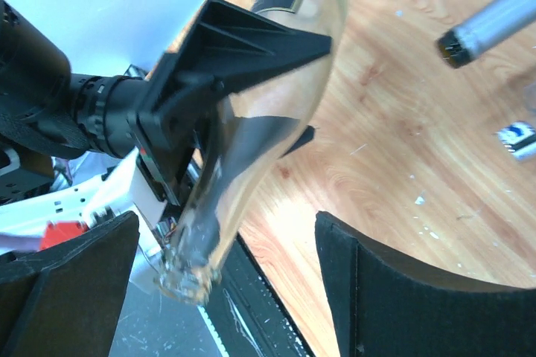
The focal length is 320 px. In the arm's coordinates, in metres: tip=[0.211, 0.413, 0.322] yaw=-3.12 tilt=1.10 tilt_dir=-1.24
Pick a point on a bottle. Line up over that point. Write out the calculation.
Bottle: pixel (528, 137)
Going straight down, the gripper lands at: (358, 222)
Gap right in the picture ≈ 0.153 m
Gap up in the picture ≈ 0.067 m
Picture right, in the arm's axes = (cos(yaw), sin(yaw)) = (cos(-3.12), sin(-3.12)) = (-1.000, -0.022)
Picture up, in the arm's axes = (-sin(yaw), cos(yaw)) = (0.022, -1.000)
Move = gap right × picture right + gap up × picture up = 0.153 × (-1.000, -0.022) + 0.067 × (0.022, -1.000) = (-0.152, -0.070) m
Target = tip + move = (0.211, 0.413) + (-0.152, -0.070) = (0.059, 0.343) m
Length of the move = √((-0.152)² + (-0.070)²) = 0.167 m
Lined up before moving (within 0.02 m)? 0.167 ≥ 0.02, so no
